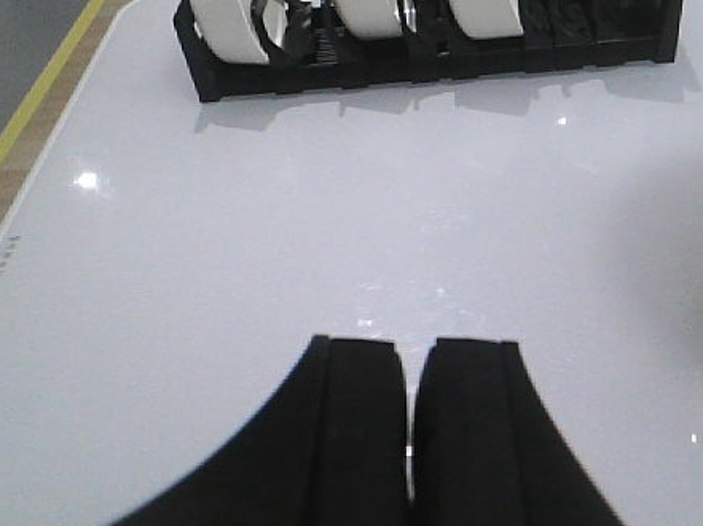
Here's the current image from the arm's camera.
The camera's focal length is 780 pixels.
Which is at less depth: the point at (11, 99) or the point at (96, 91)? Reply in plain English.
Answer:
The point at (96, 91), I think.
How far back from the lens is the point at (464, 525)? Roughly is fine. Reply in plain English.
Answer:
Around 79 mm.
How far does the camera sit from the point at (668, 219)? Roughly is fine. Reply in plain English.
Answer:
500 mm from the camera.
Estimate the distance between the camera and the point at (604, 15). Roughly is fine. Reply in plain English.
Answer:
629 mm.
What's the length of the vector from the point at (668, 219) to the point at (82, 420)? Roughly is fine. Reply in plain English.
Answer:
approx 381 mm
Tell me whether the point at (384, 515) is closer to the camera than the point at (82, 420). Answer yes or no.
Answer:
yes
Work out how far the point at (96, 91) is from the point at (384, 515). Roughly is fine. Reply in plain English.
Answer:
Around 704 mm, point to point.
